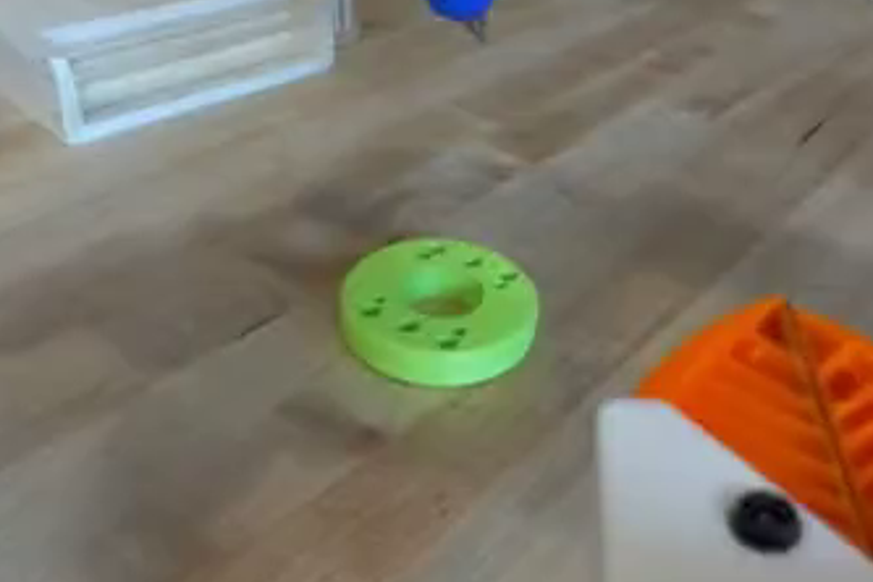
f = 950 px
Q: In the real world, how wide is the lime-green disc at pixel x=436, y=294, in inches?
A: That'd be about 3.5in.
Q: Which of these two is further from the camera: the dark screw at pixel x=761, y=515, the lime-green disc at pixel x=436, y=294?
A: Probably the lime-green disc.
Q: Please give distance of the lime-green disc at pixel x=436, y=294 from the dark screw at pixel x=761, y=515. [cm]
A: I'd say 35.1cm.
